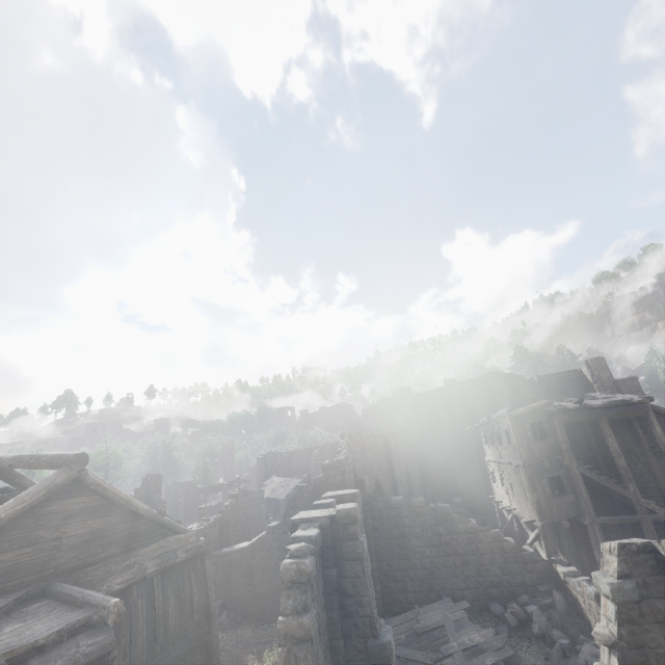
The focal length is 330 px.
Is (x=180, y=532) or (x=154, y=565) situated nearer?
(x=154, y=565)

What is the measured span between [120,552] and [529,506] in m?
19.4

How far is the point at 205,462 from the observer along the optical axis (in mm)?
50875

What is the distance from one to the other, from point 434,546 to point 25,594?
1663cm

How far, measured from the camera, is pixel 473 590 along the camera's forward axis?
1638 centimetres

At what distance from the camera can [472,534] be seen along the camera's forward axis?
675 inches

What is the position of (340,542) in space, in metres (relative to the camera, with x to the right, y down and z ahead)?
(0.24, 6.45, 10.19)

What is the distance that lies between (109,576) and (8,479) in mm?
5428

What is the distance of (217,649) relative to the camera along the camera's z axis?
10914 millimetres

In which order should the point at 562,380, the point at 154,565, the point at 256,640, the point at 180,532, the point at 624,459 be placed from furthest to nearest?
the point at 562,380
the point at 624,459
the point at 256,640
the point at 180,532
the point at 154,565

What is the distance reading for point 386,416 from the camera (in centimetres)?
6781

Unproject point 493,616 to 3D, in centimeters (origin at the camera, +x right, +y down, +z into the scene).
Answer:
(743, 1315, 1538)

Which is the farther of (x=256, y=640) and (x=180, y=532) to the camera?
(x=256, y=640)

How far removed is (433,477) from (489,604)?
1810 centimetres

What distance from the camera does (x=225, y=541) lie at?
21953 mm

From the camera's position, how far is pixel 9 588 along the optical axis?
7.29 m

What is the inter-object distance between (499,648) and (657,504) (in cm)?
1274

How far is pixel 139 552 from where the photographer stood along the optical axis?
983 cm

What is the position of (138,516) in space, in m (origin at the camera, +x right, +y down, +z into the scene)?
(-5.88, 5.59, 10.09)

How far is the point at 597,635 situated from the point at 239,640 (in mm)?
15277

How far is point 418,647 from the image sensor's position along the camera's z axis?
1302 cm

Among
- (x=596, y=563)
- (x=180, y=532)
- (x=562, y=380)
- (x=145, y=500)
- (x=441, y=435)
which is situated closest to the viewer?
(x=180, y=532)

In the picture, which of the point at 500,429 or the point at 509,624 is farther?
the point at 500,429
